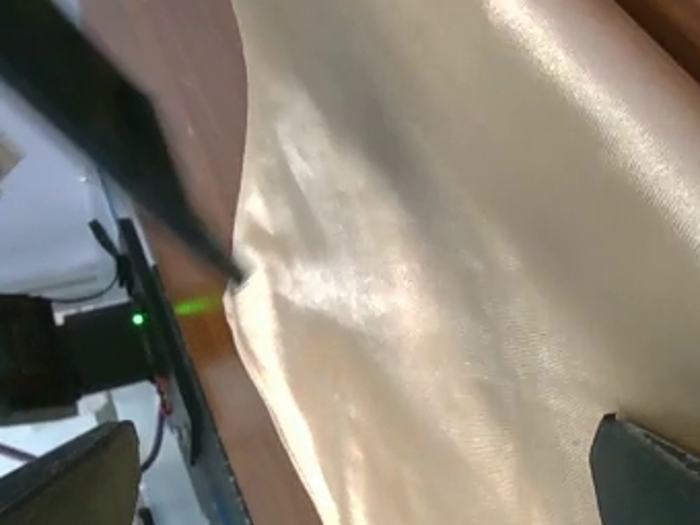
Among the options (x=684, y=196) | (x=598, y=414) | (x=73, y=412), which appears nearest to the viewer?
(x=684, y=196)

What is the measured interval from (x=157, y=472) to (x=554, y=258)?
758mm

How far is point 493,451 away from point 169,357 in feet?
1.373

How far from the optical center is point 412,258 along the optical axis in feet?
0.683

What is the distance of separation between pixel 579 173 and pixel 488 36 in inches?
1.28

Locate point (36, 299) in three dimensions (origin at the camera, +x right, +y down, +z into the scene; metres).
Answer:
(-0.221, 0.027, 0.576)

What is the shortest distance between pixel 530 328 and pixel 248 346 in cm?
19.7

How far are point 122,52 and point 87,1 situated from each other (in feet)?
0.399

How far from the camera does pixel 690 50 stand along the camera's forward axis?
0.117 m

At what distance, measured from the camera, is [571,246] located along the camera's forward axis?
145mm

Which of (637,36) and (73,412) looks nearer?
(637,36)

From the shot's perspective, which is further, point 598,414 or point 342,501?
point 342,501

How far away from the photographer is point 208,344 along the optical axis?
479mm

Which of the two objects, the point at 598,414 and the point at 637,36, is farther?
the point at 598,414

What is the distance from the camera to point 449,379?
0.663 ft

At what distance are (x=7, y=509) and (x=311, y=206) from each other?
176 mm

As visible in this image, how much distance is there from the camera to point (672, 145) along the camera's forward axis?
114mm

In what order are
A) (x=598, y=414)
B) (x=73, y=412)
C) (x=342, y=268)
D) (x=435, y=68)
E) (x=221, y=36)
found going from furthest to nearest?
(x=73, y=412), (x=221, y=36), (x=342, y=268), (x=435, y=68), (x=598, y=414)

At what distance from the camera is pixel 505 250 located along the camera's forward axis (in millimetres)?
168

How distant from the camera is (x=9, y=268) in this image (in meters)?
0.905

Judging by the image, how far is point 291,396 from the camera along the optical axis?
31.6cm

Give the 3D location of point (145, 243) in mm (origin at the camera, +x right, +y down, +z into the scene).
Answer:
(-155, -13, 623)

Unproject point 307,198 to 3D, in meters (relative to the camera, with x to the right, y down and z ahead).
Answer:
(-0.013, -0.020, 0.265)
